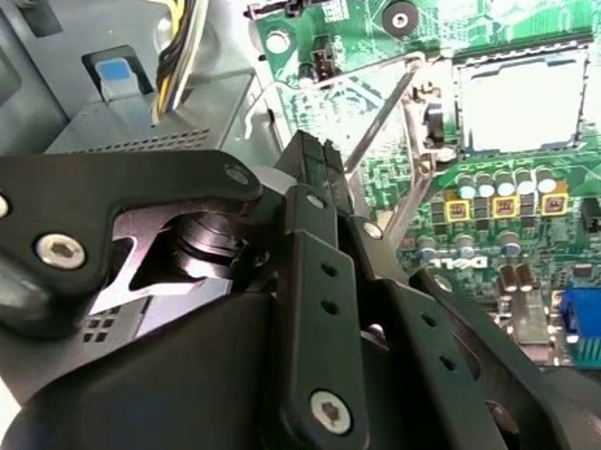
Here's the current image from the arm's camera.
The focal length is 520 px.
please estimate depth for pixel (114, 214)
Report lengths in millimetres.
86 millimetres

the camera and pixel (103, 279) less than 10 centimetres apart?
yes

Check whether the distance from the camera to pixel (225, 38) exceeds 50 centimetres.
no

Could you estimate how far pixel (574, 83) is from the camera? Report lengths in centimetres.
18.0 centimetres

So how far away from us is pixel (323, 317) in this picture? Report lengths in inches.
3.3 inches

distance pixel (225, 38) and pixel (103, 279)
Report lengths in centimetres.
15.3 centimetres

